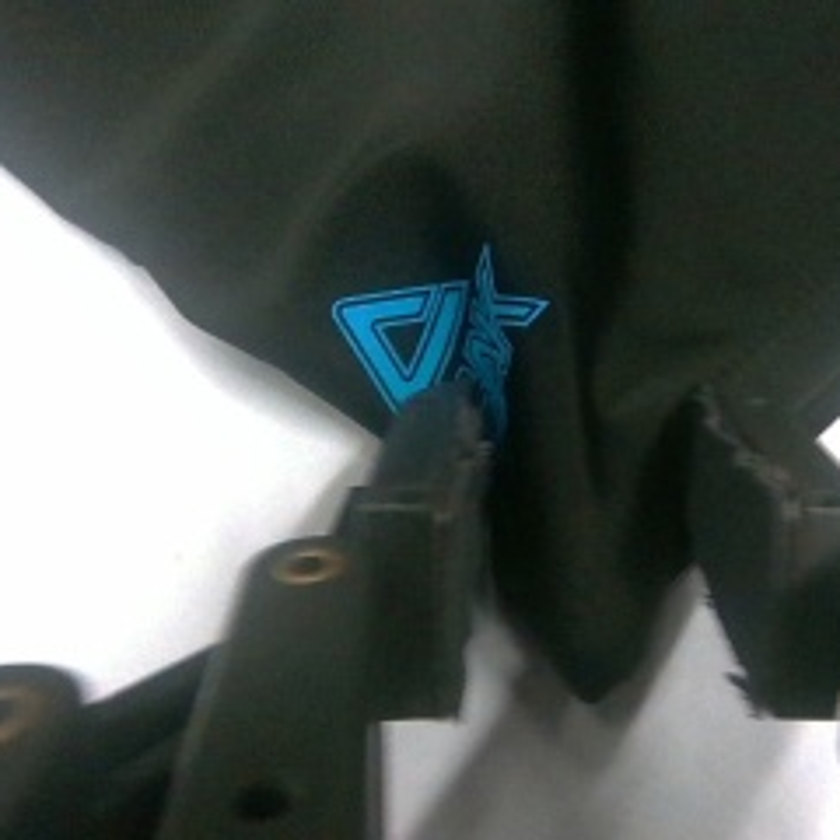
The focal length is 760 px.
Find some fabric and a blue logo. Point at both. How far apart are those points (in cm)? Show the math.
Fabric: at (593, 204), depth: about 10.0 cm
Blue logo: at (460, 309), depth: about 9.5 cm
Gap in the image plane: about 2.2 cm
Depth gap = 10.0 - 9.5 = 0.5 cm
Distance = sqrt(gap in the image plane^2 + depth gap^2) = sqrt(2.2^2 + 0.5^2) = 2.3 cm
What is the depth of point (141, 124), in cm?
10.7
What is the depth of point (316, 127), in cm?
10.2
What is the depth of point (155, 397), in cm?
11.3
